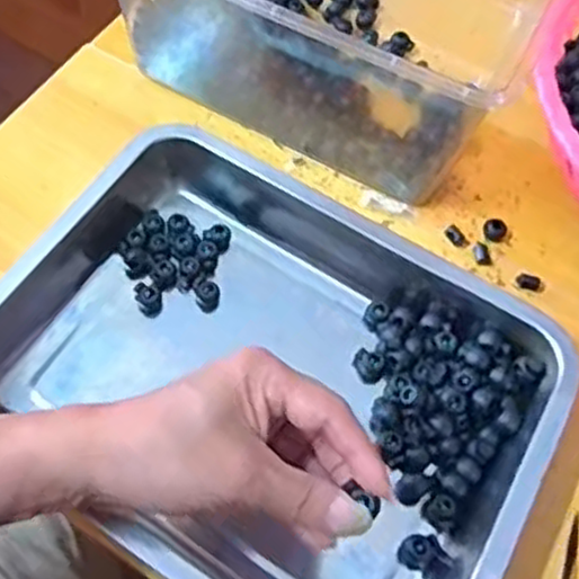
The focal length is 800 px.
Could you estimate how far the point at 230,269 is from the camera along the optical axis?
53.6 cm

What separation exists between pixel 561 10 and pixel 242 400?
0.364 m

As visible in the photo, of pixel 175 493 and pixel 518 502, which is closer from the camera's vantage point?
pixel 175 493

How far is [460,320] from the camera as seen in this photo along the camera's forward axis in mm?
517

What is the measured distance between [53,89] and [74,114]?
1.03 inches

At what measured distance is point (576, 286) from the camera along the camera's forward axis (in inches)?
22.11

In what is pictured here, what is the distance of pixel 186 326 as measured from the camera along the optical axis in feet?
1.704

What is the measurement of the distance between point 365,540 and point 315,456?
94 millimetres

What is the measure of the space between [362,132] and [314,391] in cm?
26.5

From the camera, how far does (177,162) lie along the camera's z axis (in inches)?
21.44

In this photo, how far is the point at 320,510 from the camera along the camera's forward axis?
1.207 ft

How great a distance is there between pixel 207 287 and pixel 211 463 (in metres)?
0.189

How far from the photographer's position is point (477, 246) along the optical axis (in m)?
0.569

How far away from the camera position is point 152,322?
0.518 meters

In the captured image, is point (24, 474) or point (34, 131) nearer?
point (24, 474)

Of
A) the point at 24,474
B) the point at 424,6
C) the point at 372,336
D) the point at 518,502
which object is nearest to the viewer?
the point at 24,474

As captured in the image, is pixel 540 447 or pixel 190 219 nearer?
pixel 540 447

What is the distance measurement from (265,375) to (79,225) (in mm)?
191

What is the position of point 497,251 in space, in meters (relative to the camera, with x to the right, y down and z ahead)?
(0.141, -0.027, 0.569)

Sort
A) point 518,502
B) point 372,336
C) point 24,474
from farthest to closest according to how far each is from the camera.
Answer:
1. point 372,336
2. point 518,502
3. point 24,474

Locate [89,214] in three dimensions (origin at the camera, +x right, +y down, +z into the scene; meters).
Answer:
(-0.128, -0.048, 0.500)

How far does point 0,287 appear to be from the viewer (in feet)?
1.521

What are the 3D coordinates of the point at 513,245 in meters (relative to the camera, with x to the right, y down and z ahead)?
(0.153, -0.032, 0.573)
